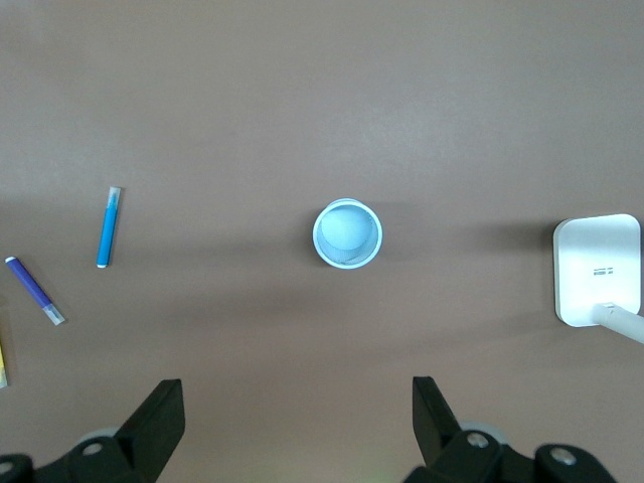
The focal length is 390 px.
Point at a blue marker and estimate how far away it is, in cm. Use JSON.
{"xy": [12, 262], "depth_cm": 62.8}
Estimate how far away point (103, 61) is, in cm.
58.2
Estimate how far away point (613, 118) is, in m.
0.560
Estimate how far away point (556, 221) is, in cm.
58.7
